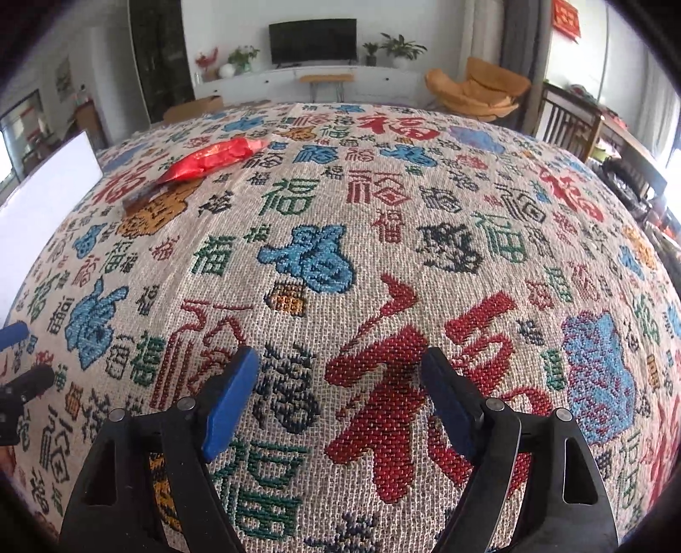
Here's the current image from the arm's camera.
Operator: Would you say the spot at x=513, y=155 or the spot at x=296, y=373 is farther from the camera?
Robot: The spot at x=513, y=155 is more distant.
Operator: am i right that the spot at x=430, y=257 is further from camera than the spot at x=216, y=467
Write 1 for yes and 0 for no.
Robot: 1
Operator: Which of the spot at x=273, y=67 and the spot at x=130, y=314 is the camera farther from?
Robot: Probably the spot at x=273, y=67.
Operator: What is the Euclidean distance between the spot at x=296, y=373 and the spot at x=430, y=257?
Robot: Roughly 10.6 centimetres in a straight line.
